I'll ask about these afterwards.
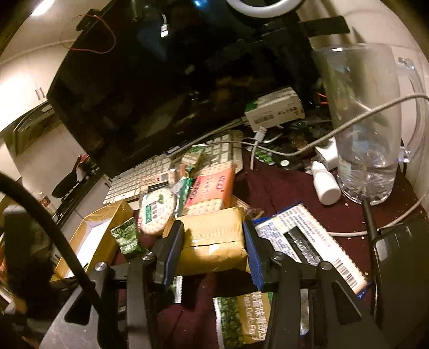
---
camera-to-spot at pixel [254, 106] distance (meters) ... 0.25
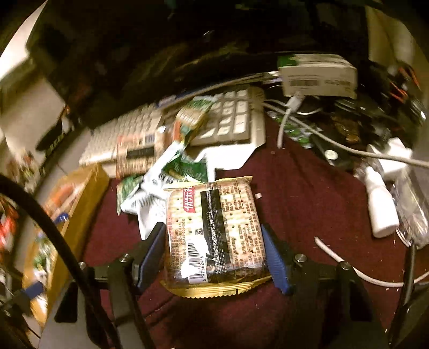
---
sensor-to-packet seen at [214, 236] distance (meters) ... 0.10
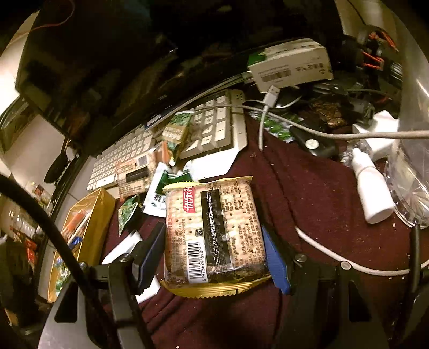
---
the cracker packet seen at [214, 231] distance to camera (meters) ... 0.10
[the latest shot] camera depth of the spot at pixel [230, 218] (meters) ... 0.11
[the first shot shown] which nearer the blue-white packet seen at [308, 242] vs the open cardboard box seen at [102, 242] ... blue-white packet
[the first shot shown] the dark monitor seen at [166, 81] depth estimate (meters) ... 0.31
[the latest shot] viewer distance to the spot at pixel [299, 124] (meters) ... 0.14
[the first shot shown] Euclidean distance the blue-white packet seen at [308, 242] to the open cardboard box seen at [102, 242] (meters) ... 0.29
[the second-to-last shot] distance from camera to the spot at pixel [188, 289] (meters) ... 0.09
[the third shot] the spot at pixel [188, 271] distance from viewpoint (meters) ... 0.09
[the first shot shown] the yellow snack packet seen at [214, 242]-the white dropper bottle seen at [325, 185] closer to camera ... yellow snack packet
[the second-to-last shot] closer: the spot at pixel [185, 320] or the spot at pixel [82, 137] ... spot at pixel [185, 320]
